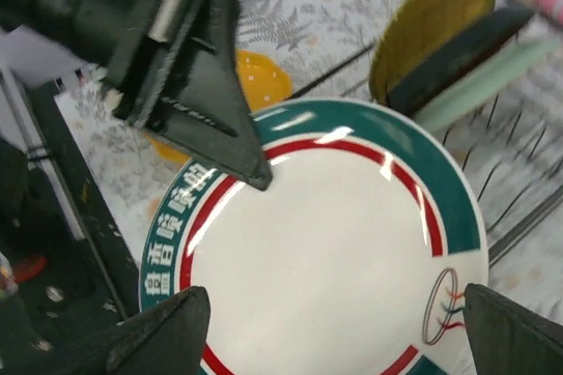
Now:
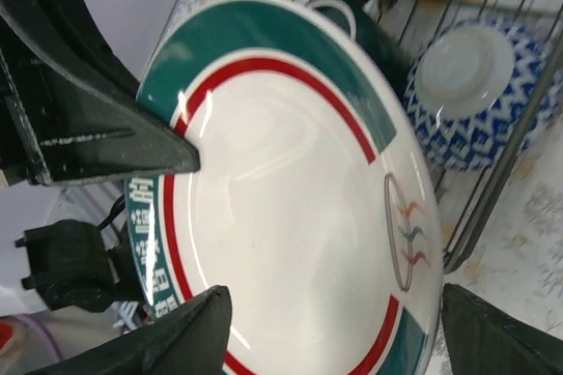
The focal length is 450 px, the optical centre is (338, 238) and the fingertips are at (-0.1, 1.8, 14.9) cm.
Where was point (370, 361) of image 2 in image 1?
out of view
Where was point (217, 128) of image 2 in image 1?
[300, 172]
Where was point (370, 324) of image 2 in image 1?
[377, 361]
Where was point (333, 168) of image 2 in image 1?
[392, 245]
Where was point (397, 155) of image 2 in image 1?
[467, 261]
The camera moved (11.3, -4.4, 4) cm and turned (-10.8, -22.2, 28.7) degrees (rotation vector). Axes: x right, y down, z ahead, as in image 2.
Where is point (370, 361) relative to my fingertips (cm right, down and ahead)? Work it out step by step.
Match in image 1: out of view, so can't triangulate
Depth ≈ 17.6 cm
Right of the camera = (x − centre x) × depth / focal length = (370 − 338) × 17.6 / 450 = 1.3 cm
Down from the camera = (y − centre y) × depth / focal length = (361 − 238) × 17.6 / 450 = 4.8 cm
Offset = (right, down, depth) − fingertips = (1.3, 4.8, 17.6) − (-0.1, 1.8, 14.9) = (1.4, 3.0, 2.7) cm
If I closed now, would that point be between the fingertips? no
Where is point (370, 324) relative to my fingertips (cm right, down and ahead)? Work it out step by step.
Match in image 1: (377, 361)
Lens distortion: small
Corrected for the turn = (377, 361) rotated by (10.8, 22.2, -28.7) degrees = (599, 203)
Disparity in x = 599 − 370 = 229 px
Pixels from centre = 599 − 338 = 261 px
Depth = (focal length × move right − pixels from centre × move ahead) / disparity = (450 × 11.3 − 261 × 4) / 229 = (5085 − 1044) / 229 = 4041 / 229 = 17.6 cm
Right of the camera = (x − centre x) × depth / focal length = (370 − 338) × 17.6 / 450 = 1.3 cm
Down from the camera = (y − centre y) × depth / focal length = (324 − 238) × 17.6 / 450 = 3.4 cm
Offset = (right, down, depth) − fingertips = (1.3, 3.4, 17.6) − (-0.1, 1.8, 14.9) = (1.4, 1.6, 2.7) cm
If I closed now, would that point be between the fingertips? no
